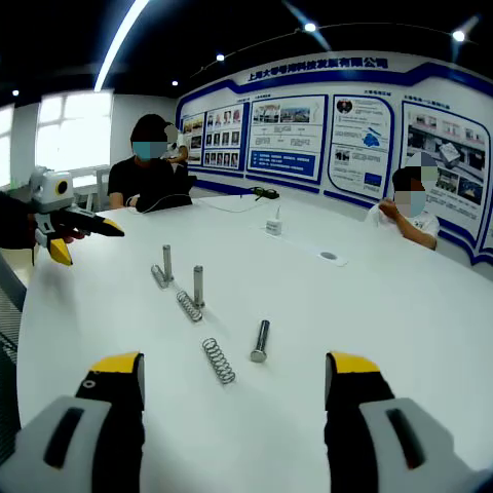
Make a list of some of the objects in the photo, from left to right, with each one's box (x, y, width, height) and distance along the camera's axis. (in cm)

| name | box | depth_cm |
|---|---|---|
| metal spring | [151, 264, 16, 25] | 33.9 |
| metal spring | [177, 291, 25, 30] | 28.2 |
| metal bolt | [193, 265, 11, 43] | 25.7 |
| metal spring | [202, 338, 33, 46] | 18.6 |
| metal bolt | [251, 319, 19, 44] | 20.0 |

